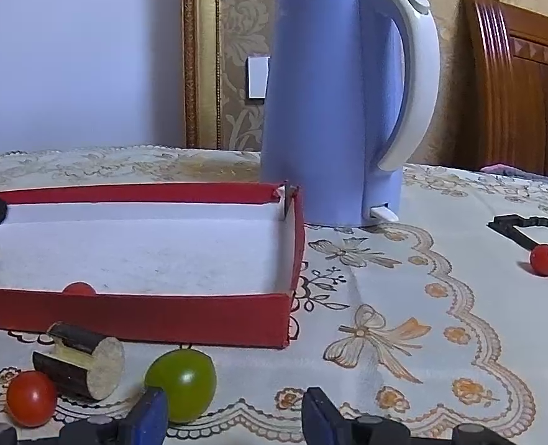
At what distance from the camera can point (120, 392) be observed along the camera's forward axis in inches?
8.62

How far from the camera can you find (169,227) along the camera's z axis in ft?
1.340

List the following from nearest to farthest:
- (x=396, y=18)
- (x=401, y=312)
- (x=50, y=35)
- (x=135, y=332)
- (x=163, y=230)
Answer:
(x=135, y=332) → (x=401, y=312) → (x=396, y=18) → (x=163, y=230) → (x=50, y=35)

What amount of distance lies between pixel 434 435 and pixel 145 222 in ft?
1.017

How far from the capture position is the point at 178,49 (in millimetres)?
982

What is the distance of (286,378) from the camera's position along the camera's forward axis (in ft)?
0.777

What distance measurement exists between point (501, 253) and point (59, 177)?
21.08 inches

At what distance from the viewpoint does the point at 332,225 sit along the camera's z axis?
1.446ft

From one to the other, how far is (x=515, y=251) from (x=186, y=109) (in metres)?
0.713

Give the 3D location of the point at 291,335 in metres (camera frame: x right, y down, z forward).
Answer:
(0.011, 0.067, 0.271)

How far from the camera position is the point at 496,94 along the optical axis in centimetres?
95.6

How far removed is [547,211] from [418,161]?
1.894 ft

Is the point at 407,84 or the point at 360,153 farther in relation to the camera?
the point at 360,153

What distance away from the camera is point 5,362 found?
9.09 inches

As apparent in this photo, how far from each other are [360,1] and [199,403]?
1.151 ft

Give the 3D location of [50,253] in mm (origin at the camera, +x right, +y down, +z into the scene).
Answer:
(-187, 22, 360)

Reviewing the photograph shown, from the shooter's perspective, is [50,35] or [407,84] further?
[50,35]

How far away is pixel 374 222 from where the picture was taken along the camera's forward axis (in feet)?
1.454

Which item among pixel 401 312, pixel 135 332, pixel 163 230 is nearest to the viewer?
pixel 135 332

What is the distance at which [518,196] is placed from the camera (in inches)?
22.98

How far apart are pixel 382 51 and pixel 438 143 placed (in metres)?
0.758

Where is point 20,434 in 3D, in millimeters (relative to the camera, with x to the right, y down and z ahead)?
(-121, 99, 181)

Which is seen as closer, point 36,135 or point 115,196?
point 115,196
